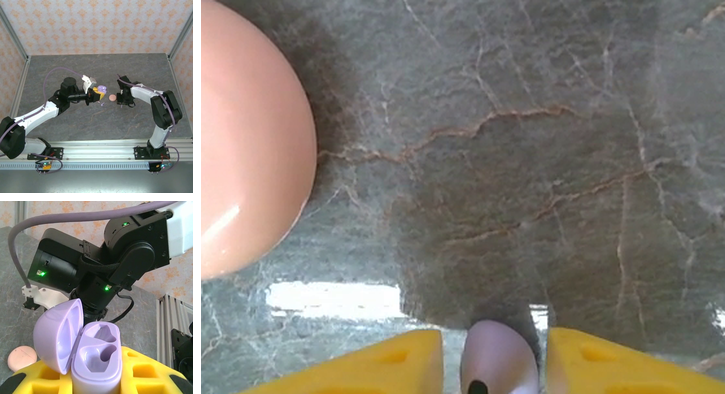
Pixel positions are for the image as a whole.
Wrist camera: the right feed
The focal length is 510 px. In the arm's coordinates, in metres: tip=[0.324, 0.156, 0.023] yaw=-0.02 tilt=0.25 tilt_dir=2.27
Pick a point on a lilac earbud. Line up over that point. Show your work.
Lilac earbud: pixel (501, 371)
Spot straight below the gripper: (494, 351)
Gap right in the picture ≈ 0.001 m
Gap up in the picture ≈ -0.002 m
Picture right, in the arm's axes = (cos(yaw), sin(yaw)) = (cos(-0.02), sin(-0.02)) = (1.000, -0.020)
Picture up, in the arm's axes = (-sin(yaw), cos(yaw)) = (0.020, 1.000)
Move = gap right × picture right + gap up × picture up = 0.001 × (1.000, -0.020) + (-0.002) × (0.020, 1.000) = (0.001, -0.002) m
New position = tip + move = (0.324, 0.156) + (0.001, -0.002) = (0.325, 0.154) m
Length of the move = √(0.001² + (-0.002)²) = 0.002 m
Already lined up (within 0.02 m)? 0.002 < 0.02, so yes
